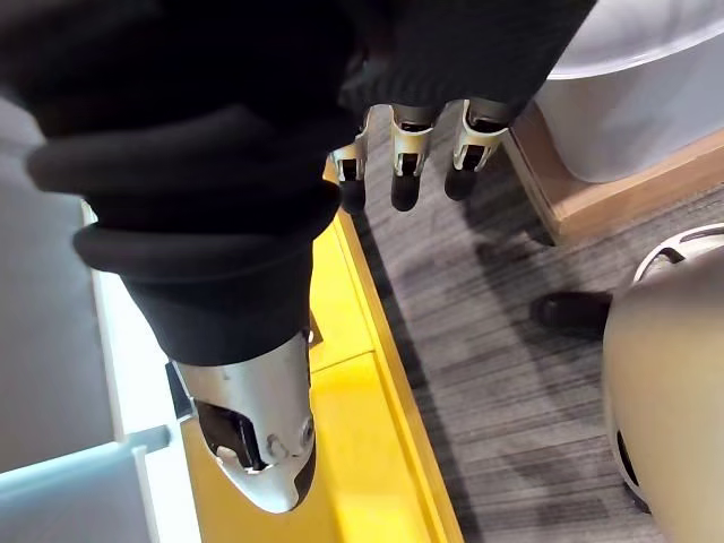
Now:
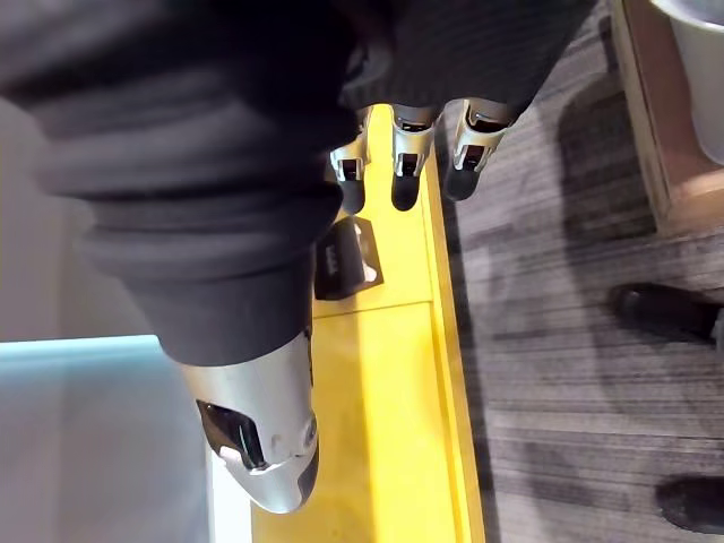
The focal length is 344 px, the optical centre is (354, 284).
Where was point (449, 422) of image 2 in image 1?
[418, 474]
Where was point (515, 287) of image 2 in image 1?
[450, 318]
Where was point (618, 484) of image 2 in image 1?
[590, 492]
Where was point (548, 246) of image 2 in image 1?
[468, 274]
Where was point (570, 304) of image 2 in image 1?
[501, 325]
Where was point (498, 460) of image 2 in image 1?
[476, 499]
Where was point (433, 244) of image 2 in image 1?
[364, 293]
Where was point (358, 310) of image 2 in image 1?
hidden
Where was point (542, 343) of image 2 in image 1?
[487, 366]
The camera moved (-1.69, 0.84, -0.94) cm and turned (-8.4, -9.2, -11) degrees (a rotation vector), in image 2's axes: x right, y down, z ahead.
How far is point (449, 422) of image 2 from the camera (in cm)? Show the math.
In image 1: (418, 474)
Lens distortion: small
Without the rotation = (418, 474) rotated by (8.4, 9.2, 11) degrees = (438, 431)
Shift in x = 438 - 449 = -11 px
Pixels from centre = 438 - 354 = 84 px
Depth = (focal length × move right - pixels from centre × move ahead) / shift = (344 × (-1.69) - 84 × (-0.94)) / (-11) = (-581.36 - (-78.96)) / (-11) = -502.4 / (-11) = 45.7 cm
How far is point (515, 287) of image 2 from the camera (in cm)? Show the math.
In image 1: (450, 318)
Lens distortion: small
Without the rotation = (450, 318) rotated by (8.4, 9.2, 11) degrees = (508, 292)
Shift in x = 508 - 515 = -7 px, too small to triangulate
Estimated depth ≈ 61.0 cm
